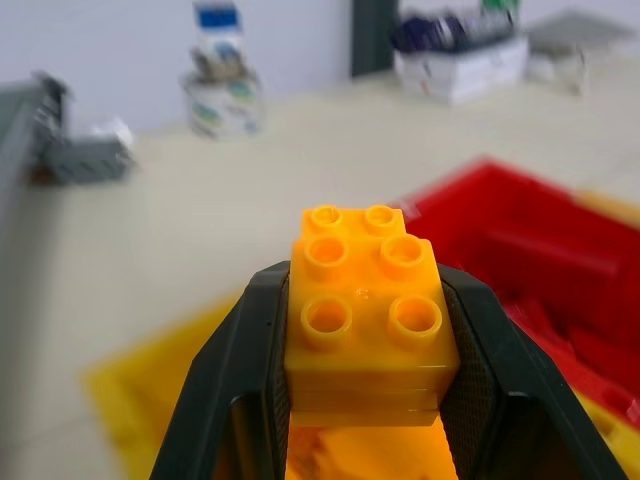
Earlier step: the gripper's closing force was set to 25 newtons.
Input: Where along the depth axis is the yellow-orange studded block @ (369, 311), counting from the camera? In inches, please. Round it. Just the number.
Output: 3
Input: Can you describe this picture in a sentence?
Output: A black two-fingered gripper holds a yellow-orange studded toy block above red and yellow containers, with blurry items in the background.
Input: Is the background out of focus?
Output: Yes, it's blurry.
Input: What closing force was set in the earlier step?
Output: 25 newtons
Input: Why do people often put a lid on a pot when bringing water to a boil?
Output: A lid traps heat and steam, so the water boils faster.
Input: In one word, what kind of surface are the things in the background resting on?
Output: Table
